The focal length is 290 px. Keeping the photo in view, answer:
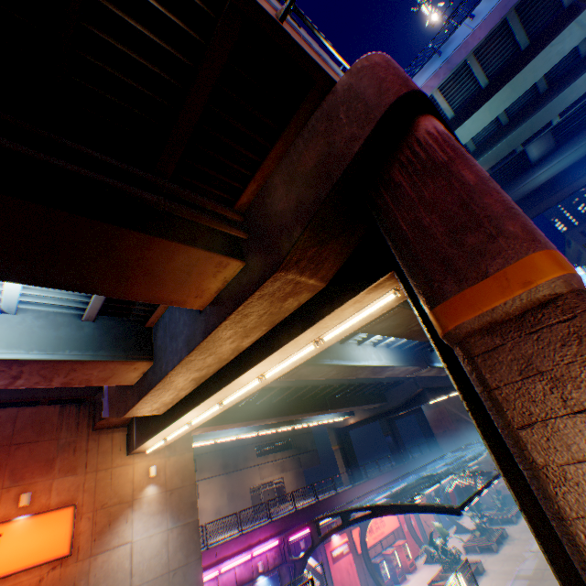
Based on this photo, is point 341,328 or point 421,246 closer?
point 421,246

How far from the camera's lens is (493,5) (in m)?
19.4

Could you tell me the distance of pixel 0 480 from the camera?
11078 mm

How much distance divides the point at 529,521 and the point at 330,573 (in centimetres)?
2523

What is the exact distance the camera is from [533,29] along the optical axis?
20.1 metres

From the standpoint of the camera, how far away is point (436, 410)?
42.0 meters

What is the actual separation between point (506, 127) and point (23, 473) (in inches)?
1543

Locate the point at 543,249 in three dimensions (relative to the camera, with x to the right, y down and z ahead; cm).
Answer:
(272, -47, 318)

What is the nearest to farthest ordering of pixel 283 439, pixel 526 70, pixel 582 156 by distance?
pixel 526 70, pixel 582 156, pixel 283 439

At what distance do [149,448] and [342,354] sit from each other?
10.6m

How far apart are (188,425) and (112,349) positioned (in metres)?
4.60

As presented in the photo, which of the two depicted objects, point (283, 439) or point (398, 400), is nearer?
point (398, 400)

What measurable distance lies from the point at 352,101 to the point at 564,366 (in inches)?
182

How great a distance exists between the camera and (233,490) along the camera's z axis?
3997 centimetres

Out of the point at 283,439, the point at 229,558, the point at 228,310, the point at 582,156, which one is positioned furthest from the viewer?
the point at 283,439

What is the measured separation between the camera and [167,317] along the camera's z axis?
9250 mm

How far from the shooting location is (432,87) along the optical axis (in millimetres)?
21844

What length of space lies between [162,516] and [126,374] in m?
8.62

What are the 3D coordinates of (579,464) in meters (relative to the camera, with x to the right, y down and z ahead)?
(2.65, 1.59, 2.72)

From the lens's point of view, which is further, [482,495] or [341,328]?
[482,495]

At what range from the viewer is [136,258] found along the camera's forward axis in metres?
5.50

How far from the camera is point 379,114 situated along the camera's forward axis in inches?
171

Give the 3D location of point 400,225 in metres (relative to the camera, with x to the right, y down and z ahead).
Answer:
(1.60, -1.00, 4.37)
